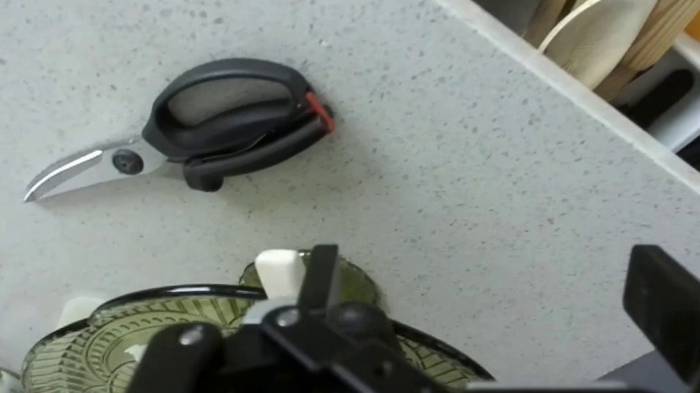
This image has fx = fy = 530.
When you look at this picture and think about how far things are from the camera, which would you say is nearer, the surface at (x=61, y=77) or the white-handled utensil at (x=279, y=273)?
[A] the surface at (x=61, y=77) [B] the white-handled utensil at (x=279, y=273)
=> [B]
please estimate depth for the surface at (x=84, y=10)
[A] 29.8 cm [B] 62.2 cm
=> [A]
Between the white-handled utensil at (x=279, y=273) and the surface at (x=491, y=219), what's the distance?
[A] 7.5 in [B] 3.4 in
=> [A]
